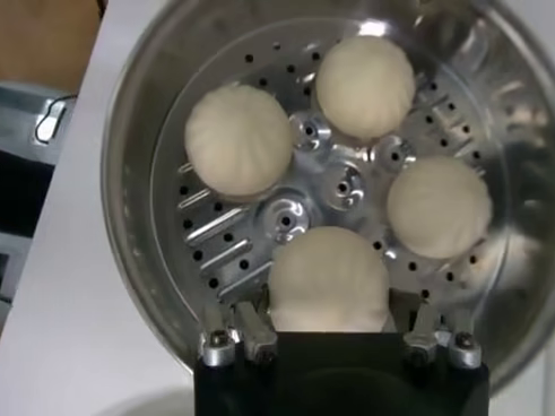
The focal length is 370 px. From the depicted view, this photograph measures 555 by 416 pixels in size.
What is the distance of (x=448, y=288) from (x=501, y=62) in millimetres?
164

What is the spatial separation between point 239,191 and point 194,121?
54 millimetres

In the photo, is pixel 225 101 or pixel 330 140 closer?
pixel 225 101

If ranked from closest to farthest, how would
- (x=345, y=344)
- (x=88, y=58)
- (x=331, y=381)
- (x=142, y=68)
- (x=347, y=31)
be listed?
(x=331, y=381) → (x=345, y=344) → (x=142, y=68) → (x=347, y=31) → (x=88, y=58)

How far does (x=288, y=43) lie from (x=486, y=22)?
14.5cm

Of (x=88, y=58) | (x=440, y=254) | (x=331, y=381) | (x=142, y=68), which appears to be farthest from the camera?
(x=88, y=58)

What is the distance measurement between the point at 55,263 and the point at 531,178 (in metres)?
0.448

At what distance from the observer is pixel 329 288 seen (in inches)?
8.82

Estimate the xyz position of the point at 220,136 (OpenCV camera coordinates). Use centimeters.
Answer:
(-3.5, -4.5, 23.8)

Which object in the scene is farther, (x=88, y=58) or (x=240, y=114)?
(x=88, y=58)

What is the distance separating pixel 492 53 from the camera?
0.794 feet

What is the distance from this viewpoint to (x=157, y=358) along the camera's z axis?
393 mm

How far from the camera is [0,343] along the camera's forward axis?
0.392m

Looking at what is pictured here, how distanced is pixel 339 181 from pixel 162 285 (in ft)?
0.480

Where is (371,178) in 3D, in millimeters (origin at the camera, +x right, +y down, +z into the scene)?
(73, -23, 281)

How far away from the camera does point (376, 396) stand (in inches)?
4.74

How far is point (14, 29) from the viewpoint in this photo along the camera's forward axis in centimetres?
119.8

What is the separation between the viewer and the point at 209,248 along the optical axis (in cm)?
27.0

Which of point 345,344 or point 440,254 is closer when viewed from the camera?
point 345,344

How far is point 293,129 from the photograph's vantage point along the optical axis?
28.4 cm

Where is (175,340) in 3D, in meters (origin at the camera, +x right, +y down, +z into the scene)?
(-0.055, 0.073, 0.208)

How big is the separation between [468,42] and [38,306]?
0.463m

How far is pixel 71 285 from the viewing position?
40.3 cm
